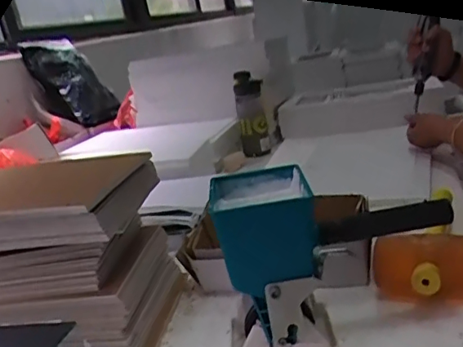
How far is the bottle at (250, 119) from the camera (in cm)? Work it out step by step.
Edge pixels: (245, 70), (257, 156)
True span: about 23.5 cm
Apparent span = sqrt((257 - 245)^2 + (156 - 70)^2) = 87 px
Focal length: about 540 px
Depth = focal length * true span / apparent span = 540 * 23.5 / 87 = 145.9 cm
